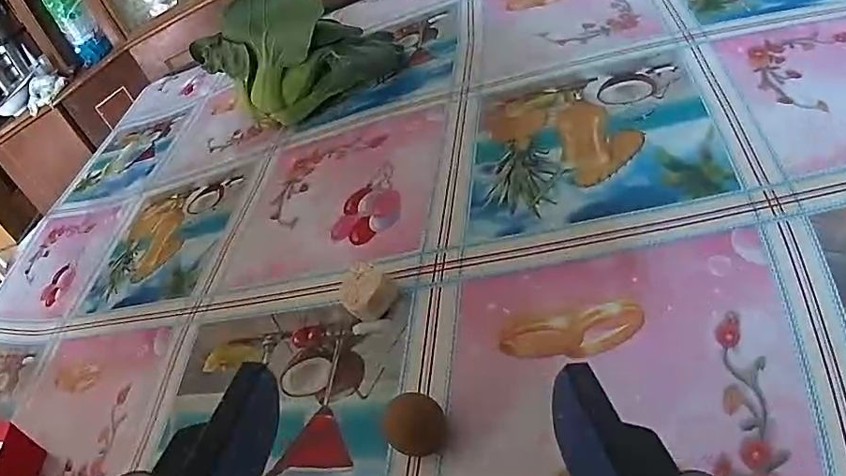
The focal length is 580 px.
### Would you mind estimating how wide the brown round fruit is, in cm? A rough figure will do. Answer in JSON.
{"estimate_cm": 2}

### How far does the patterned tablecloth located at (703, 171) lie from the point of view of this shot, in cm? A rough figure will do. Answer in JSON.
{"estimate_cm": 23}

